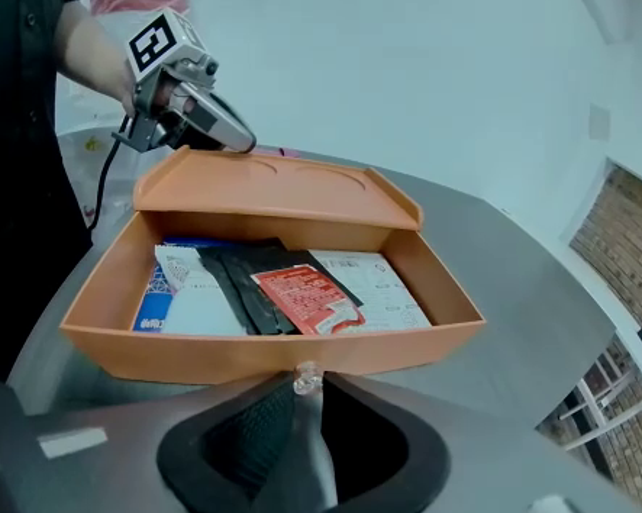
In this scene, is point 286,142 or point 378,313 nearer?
point 378,313

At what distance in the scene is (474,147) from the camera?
745 millimetres

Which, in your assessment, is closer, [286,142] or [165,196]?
[165,196]

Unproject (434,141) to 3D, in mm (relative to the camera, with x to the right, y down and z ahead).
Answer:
(419, -431, 721)

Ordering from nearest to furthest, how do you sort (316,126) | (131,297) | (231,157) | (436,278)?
(131,297)
(436,278)
(231,157)
(316,126)

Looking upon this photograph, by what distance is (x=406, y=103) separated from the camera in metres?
0.63

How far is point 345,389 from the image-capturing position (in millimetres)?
82

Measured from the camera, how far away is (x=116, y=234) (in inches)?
7.55

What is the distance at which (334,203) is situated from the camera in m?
0.19

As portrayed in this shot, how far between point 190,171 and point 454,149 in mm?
923

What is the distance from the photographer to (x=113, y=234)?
0.626 ft

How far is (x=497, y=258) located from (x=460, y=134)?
0.60 metres

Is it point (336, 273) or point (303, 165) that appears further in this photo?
point (303, 165)

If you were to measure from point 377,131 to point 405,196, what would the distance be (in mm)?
599

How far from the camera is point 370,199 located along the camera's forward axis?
21.6cm

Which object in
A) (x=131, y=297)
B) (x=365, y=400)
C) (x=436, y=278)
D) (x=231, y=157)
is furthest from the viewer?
(x=231, y=157)

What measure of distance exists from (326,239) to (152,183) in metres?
0.15

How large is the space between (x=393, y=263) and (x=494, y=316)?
16.0 cm

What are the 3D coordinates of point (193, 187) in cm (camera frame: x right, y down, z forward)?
(-10.2, -5.6, 15.7)

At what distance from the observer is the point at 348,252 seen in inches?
8.27

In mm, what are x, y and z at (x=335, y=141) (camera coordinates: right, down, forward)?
(49, -382, 685)

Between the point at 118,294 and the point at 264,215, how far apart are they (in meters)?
0.11

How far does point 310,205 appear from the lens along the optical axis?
0.574 feet
